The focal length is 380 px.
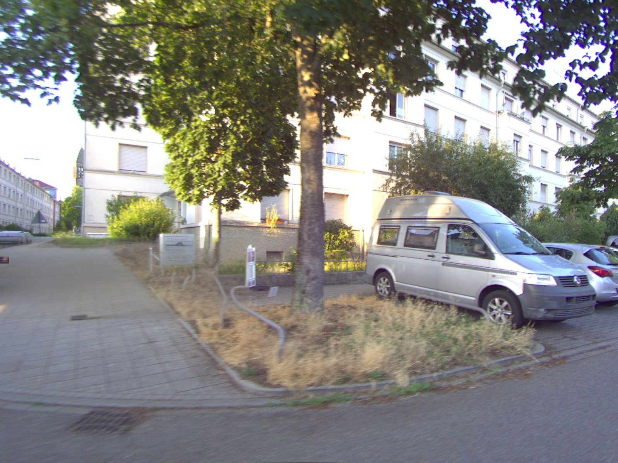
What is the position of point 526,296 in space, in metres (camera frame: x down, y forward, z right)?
(1.02, 6.25, 3.55)

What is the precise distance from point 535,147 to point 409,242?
3270 centimetres

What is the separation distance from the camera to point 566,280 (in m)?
6.42

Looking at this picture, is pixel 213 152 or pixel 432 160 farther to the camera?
pixel 432 160

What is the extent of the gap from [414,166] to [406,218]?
9.26 m

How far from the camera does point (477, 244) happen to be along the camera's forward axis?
6.92 meters

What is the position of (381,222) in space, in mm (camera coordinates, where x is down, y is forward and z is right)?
(-212, 9446, 1801)

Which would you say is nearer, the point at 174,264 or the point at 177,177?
the point at 174,264

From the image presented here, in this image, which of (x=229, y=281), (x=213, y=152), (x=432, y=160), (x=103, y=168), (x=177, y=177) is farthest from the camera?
(x=103, y=168)

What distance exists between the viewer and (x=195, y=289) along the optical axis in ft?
26.0

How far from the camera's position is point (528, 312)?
630 centimetres

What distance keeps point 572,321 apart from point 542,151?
114ft

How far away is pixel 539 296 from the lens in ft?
20.3

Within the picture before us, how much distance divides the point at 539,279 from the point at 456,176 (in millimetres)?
10248

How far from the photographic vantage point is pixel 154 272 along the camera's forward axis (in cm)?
922

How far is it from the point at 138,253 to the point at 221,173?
4.78m

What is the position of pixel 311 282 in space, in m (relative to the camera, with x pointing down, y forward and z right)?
(0.84, 6.54, 0.04)

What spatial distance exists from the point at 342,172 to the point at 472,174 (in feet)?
22.3

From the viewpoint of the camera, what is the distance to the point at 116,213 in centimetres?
1480

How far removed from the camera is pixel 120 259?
7134mm

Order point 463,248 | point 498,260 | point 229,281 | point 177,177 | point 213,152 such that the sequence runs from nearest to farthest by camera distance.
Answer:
point 498,260, point 463,248, point 229,281, point 177,177, point 213,152

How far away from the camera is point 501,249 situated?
6.69 meters

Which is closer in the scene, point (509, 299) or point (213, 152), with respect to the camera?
point (509, 299)
